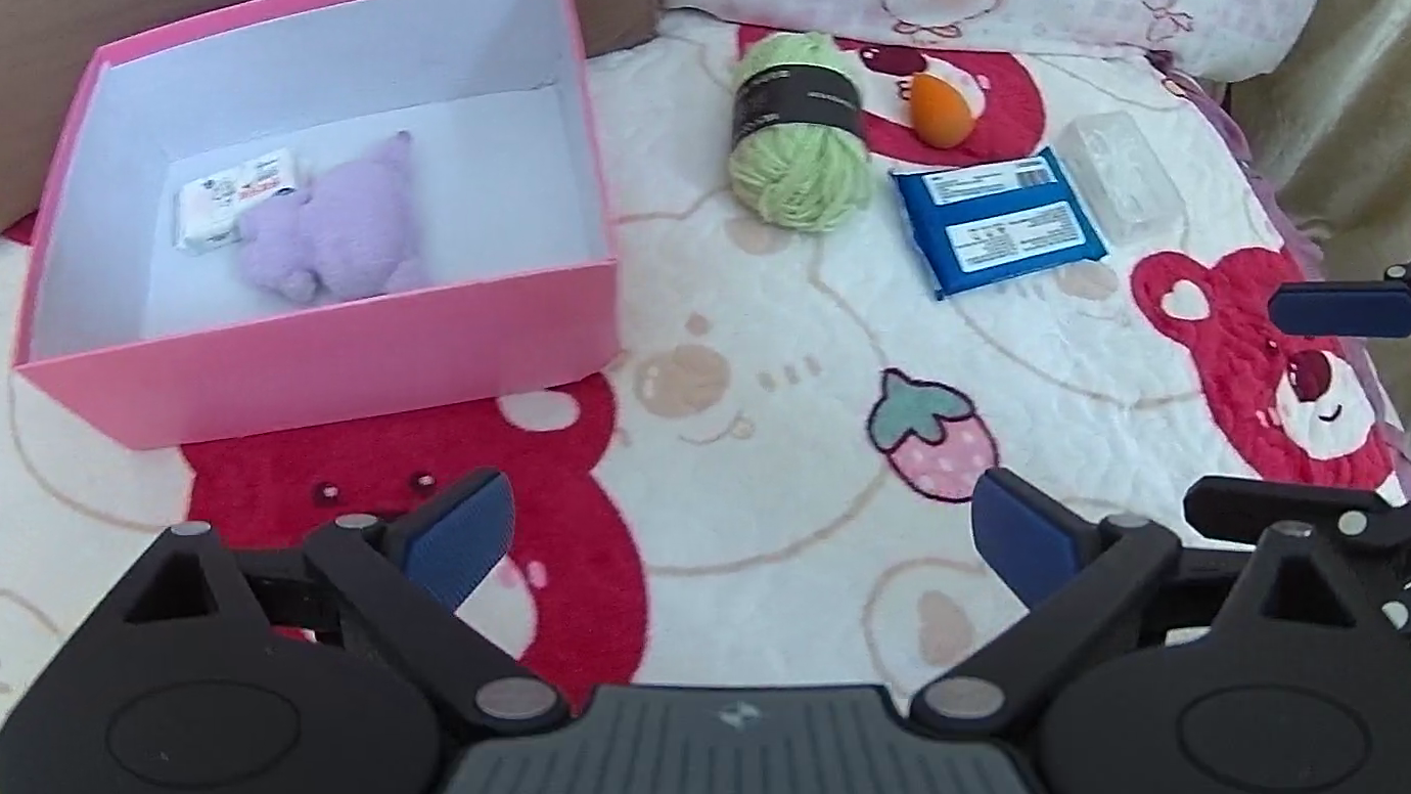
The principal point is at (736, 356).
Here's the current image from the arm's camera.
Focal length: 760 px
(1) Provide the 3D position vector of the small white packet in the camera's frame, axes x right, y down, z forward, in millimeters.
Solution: [-290, -65, 371]
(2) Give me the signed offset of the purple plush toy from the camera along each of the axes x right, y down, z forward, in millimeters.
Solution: [-202, -36, 352]
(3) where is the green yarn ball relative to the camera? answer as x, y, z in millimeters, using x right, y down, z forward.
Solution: [35, -85, 388]
